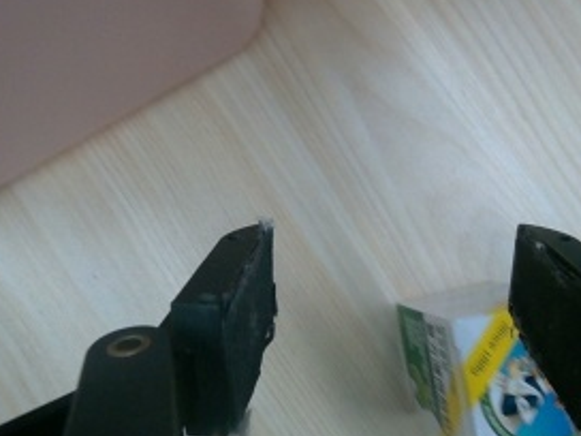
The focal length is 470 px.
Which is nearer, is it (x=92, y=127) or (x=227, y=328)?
(x=227, y=328)

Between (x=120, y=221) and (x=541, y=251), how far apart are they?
155 mm

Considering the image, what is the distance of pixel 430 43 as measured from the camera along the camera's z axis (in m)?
0.20

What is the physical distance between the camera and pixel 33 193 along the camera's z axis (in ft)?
0.63

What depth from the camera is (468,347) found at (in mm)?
122

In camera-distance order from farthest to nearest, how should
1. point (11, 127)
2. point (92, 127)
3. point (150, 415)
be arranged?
point (92, 127) → point (11, 127) → point (150, 415)

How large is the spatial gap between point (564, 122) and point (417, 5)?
3.29 inches

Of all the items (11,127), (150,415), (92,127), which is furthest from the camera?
(92,127)

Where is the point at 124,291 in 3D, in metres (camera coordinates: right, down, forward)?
(-0.063, 0.029, 0.188)

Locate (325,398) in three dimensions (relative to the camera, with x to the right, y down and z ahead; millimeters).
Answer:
(15, 72, 185)

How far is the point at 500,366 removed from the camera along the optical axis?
0.12 meters

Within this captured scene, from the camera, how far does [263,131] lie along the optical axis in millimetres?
193

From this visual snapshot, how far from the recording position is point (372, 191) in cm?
19.1

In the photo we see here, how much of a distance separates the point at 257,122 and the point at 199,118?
2.3 cm

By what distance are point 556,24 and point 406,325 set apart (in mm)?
152

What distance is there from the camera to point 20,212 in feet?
0.62

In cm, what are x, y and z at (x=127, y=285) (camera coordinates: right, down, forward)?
(-6.2, 2.6, 18.8)

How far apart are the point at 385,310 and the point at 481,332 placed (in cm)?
6.7

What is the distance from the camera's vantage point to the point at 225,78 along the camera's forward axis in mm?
194

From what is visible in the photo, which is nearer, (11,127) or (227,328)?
(227,328)

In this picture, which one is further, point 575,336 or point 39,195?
point 39,195

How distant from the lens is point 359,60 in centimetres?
19.5
